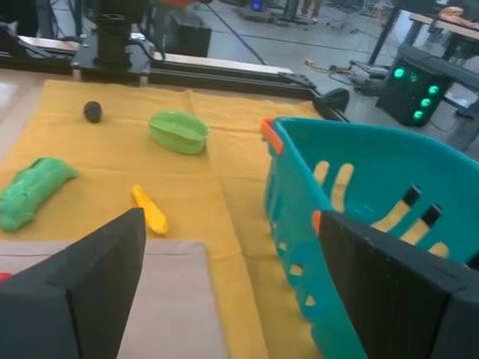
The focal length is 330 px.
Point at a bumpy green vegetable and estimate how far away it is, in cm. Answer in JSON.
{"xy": [42, 179], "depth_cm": 28.0}
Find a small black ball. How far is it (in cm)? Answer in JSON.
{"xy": [93, 110], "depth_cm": 41.0}
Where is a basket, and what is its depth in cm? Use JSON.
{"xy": [381, 175], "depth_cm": 32.1}
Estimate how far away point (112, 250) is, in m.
0.08
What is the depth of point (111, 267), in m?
0.08
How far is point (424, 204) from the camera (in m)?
0.29
